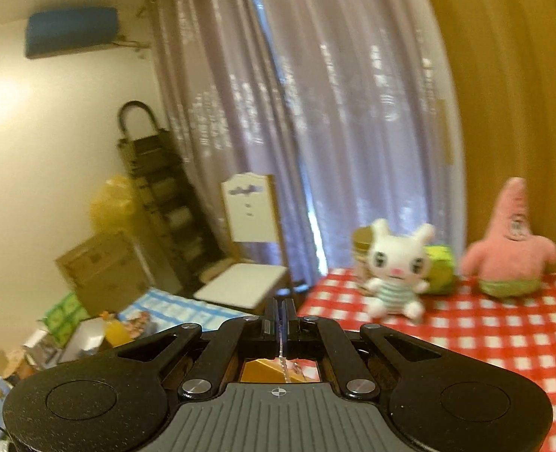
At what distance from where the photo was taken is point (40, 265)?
4.071 ft

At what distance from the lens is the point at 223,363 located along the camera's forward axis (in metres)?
0.065

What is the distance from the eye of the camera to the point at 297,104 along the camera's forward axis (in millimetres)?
1466

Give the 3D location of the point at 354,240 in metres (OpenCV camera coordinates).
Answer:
(0.164, 0.029, 0.585)

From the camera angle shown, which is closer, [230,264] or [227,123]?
[227,123]

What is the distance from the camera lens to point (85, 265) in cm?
117.3

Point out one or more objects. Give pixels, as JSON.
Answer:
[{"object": "thin silver chain", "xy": [283, 365]}]

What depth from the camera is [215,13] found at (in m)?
1.457

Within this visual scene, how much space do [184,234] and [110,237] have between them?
823mm

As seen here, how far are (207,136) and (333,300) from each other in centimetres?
164.5

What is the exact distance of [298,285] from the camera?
186.6 centimetres

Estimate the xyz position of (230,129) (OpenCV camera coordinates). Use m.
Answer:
(-0.317, -0.639, 1.771)

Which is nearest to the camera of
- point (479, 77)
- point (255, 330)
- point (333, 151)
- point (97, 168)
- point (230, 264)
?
point (255, 330)

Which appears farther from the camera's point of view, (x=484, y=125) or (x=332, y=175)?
(x=332, y=175)

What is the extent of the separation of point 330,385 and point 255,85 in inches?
68.50

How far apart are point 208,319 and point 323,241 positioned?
0.903 m

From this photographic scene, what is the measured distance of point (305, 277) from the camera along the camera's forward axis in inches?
75.23

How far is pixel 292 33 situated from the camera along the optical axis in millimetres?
1318
